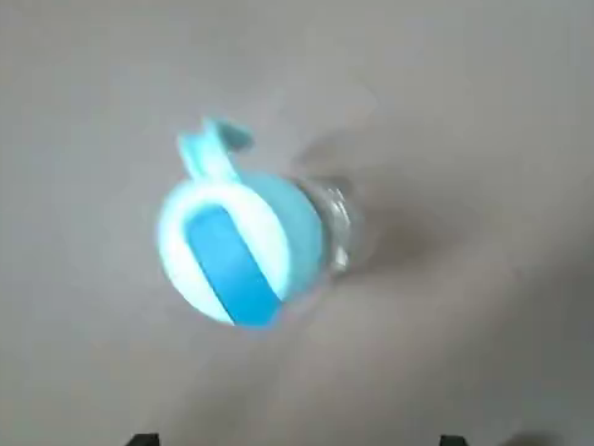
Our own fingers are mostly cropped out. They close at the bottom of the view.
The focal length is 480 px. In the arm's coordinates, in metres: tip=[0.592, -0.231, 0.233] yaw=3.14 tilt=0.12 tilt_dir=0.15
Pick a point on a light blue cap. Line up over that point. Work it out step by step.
Light blue cap: pixel (240, 233)
Going straight down, the gripper lands at: (356, 309)
Offset right in the image ≈ -0.031 m
Offset up in the image ≈ 0.067 m
Image right, in the arm's axes = (cos(yaw), sin(yaw)) = (cos(3.14), sin(3.14)) = (-1.000, 0.002)
Image up, in the arm's axes = (-sin(yaw), cos(yaw)) = (-0.002, -1.000)
Move = offset right × image right + offset up × image up = -0.031 × (-1.000, 0.002) + 0.067 × (-0.002, -1.000) = (0.031, -0.067) m
Goal = tip + move = (0.592, -0.231) + (0.031, -0.067) = (0.623, -0.298) m
Distance to move = √(0.031² + (-0.067)²) = 0.074 m
Lined up already (within 0.02 m)? 0.074 ≥ 0.02, so no
